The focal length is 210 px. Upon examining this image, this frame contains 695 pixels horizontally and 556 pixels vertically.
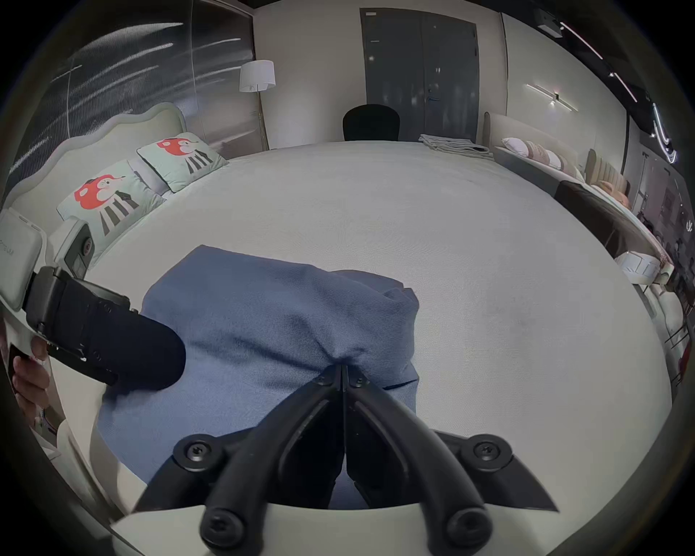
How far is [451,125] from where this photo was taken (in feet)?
6.247

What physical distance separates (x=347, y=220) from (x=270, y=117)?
2.766m

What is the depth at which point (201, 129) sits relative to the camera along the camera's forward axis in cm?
115.9

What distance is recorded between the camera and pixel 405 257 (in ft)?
0.664

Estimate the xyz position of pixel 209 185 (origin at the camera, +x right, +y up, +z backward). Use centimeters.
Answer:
(-48.8, 33.0, -57.4)

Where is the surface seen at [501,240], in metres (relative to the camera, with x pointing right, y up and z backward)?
(0.205, 0.051, -0.222)

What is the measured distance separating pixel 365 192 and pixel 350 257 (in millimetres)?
187

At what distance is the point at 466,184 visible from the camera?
0.387 metres

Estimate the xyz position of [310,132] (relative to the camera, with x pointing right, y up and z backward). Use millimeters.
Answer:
(-461, 1826, -2113)

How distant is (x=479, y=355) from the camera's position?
12.2 centimetres

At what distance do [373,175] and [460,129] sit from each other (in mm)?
2641

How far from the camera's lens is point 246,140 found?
181.1 cm

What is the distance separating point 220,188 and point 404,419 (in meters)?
0.670

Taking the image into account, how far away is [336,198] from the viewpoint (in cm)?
32.5

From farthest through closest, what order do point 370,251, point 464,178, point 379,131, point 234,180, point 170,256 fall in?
point 379,131, point 234,180, point 464,178, point 170,256, point 370,251

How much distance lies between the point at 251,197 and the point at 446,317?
41.5cm

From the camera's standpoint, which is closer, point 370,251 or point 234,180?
point 370,251

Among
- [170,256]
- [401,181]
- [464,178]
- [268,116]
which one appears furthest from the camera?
[268,116]

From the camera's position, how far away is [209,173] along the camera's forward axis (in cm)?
81.2

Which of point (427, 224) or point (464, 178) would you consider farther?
point (464, 178)

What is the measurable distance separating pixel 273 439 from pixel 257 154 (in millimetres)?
1374

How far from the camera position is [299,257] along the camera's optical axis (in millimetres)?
212
